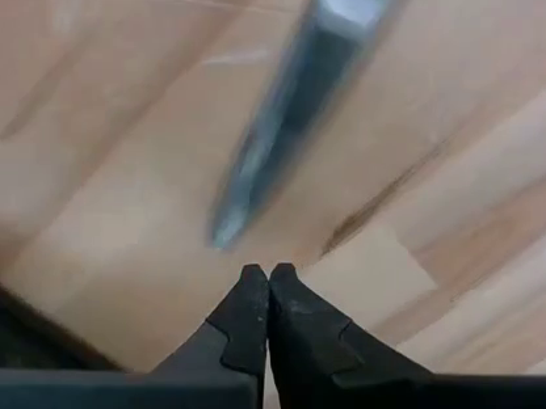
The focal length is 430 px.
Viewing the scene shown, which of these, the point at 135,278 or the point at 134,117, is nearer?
the point at 134,117

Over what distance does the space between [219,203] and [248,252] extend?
1.9 centimetres

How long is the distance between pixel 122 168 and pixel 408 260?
3.64 inches

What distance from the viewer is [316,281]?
5.51 inches

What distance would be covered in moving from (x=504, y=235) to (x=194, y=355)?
115 millimetres

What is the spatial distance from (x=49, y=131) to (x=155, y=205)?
0.114 ft

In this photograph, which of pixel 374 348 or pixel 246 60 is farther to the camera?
pixel 246 60

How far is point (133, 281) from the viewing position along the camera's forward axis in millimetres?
132

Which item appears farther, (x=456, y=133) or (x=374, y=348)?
(x=456, y=133)

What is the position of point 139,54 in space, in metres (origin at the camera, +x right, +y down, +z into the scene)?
(-0.033, -0.037, 0.103)

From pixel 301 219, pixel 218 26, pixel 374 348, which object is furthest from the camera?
pixel 301 219

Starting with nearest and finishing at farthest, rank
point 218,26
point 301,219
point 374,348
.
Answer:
1. point 374,348
2. point 218,26
3. point 301,219

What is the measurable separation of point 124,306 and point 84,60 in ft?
0.255

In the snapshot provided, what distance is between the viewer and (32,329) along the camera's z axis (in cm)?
12.5

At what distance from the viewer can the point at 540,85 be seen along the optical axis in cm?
11.9

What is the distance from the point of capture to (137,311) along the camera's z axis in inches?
5.43

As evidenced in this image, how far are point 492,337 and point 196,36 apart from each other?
5.64 inches

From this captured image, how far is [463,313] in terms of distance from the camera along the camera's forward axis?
0.500 feet

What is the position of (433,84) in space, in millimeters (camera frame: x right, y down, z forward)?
(41, -31, 115)

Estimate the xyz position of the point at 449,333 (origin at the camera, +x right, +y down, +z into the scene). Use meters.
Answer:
(0.062, 0.046, 0.156)

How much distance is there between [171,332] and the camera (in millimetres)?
143

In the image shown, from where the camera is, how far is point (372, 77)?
0.370 ft

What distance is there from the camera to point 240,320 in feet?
0.242
